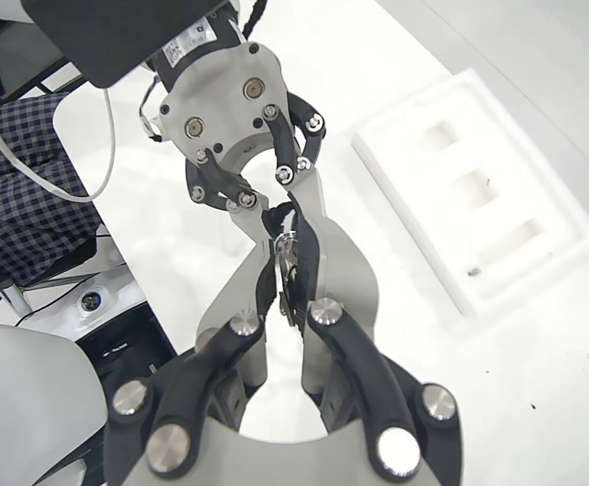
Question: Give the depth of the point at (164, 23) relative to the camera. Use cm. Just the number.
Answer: 8.6

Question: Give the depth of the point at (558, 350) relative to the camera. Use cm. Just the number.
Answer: 39.6

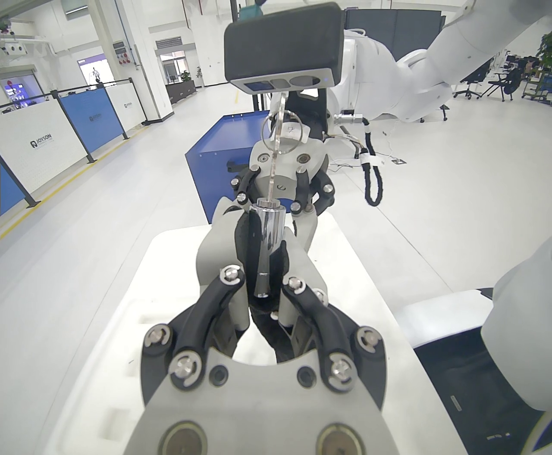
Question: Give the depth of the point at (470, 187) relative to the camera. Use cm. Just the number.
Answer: 180.2

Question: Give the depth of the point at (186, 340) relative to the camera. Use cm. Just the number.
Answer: 6.5

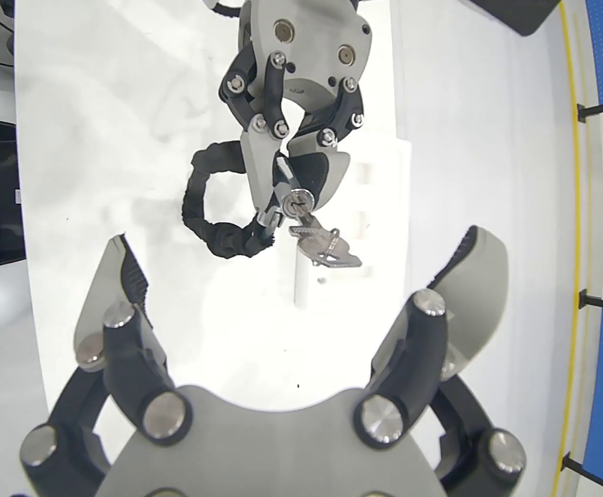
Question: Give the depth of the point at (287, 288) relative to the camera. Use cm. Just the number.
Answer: 49.8

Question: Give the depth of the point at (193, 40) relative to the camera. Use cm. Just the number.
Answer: 37.6

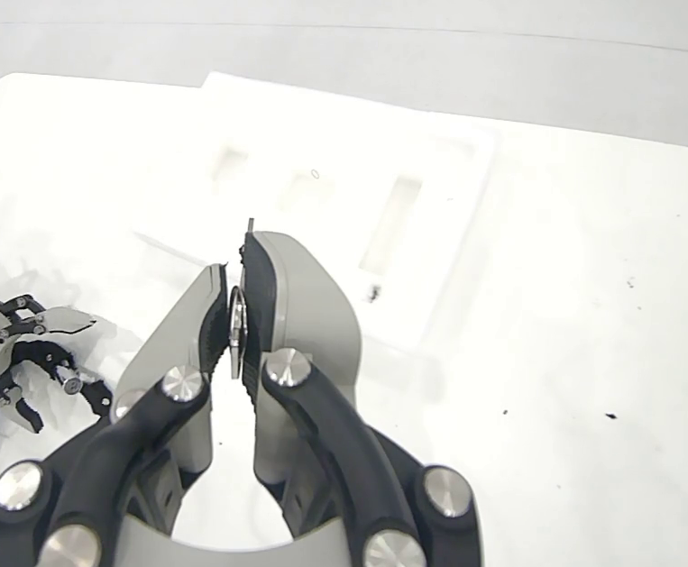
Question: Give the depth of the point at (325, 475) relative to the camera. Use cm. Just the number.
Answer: 7.1

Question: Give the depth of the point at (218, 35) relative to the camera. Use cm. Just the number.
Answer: 125.2

